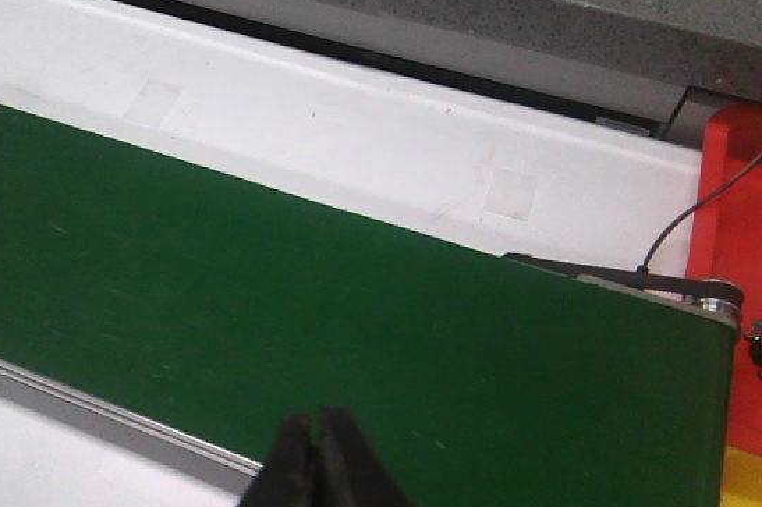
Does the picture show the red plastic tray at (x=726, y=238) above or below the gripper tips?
In the picture, the red plastic tray at (x=726, y=238) is above the gripper tips.
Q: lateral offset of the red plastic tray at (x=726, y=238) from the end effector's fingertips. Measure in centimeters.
26.0 cm to the right or so.
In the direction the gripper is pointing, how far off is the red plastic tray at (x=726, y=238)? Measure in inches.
Approximately 12.9 in.
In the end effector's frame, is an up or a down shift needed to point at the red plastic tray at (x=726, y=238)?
It's down in the gripper's frame.
